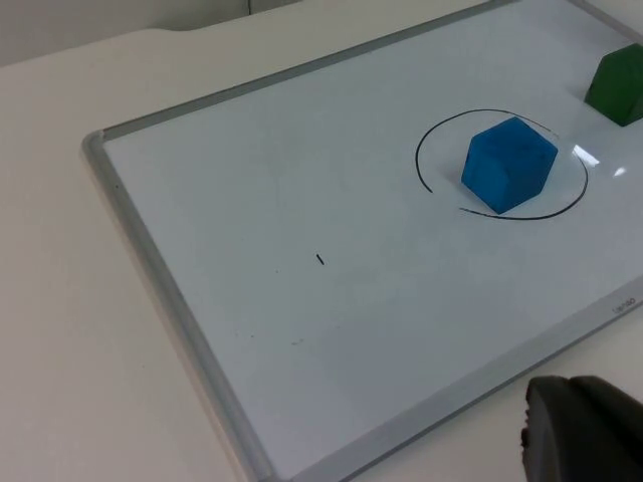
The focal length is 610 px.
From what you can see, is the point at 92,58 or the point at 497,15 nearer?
the point at 92,58

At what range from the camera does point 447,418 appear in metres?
0.398

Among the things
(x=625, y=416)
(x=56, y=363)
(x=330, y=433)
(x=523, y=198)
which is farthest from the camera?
(x=523, y=198)

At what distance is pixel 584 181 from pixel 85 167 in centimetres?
43.8

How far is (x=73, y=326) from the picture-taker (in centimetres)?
44.3

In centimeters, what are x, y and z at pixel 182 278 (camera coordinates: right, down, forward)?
(-10.9, 2.0, 47.0)

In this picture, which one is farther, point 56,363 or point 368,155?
point 368,155

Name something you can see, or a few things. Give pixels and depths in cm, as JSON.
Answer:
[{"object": "green cube", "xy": [618, 84], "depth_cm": 56.7}, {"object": "blue cube", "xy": [508, 165], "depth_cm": 47.6}]

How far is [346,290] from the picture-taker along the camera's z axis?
0.462 m

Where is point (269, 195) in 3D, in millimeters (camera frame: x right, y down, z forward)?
(-48, -49, 527)

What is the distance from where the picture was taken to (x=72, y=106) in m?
0.610

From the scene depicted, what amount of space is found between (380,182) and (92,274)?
24.7 centimetres

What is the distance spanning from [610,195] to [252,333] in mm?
324

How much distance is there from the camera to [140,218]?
0.511 m

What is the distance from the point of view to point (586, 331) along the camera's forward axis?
441mm

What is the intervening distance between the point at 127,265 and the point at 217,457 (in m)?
0.175

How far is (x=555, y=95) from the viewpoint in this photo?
61.6 cm

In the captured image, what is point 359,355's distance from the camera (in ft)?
1.399
